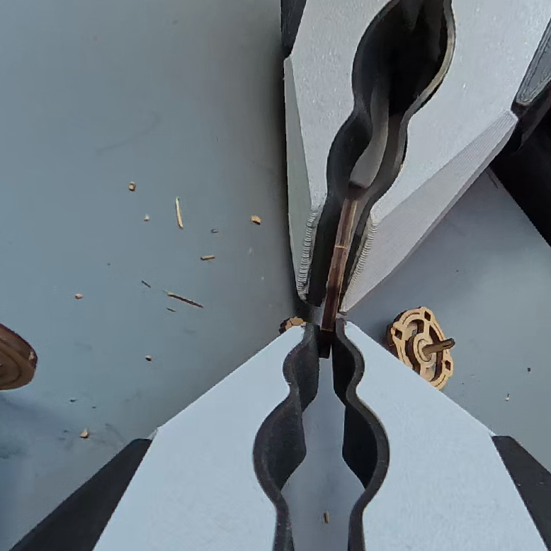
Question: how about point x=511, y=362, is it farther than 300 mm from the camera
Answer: Nope

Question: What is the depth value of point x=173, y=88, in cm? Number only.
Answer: 16.6

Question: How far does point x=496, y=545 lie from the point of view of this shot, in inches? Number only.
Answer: 2.7

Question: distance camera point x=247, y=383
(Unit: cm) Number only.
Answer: 10.8

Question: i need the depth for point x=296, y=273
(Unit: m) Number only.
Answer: 0.158

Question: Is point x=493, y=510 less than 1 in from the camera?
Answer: Nope

